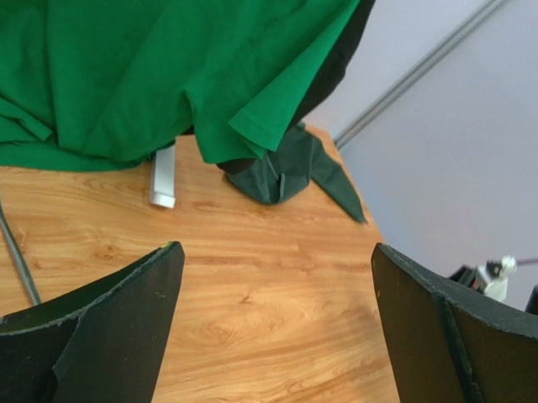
The cloth near (71, 80): left or right of the hand?
[1] right
[2] left

2

How far does the cloth near (71, 80) lie from the point of view of this shot?
[1] 0.407 metres
[2] 0.127 metres
[3] 0.730 metres
[4] 0.227 metres

1

